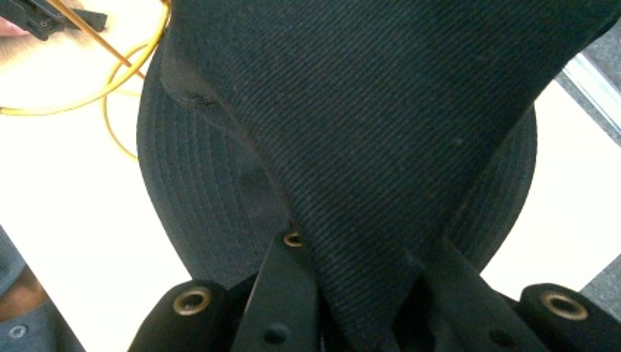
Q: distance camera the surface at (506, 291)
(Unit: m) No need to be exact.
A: 0.35
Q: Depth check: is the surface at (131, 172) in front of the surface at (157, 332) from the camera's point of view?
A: Nope
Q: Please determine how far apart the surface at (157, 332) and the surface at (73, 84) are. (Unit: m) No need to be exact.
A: 0.43
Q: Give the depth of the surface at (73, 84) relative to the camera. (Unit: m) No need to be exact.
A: 0.37
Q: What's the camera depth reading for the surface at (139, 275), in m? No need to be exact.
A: 0.35
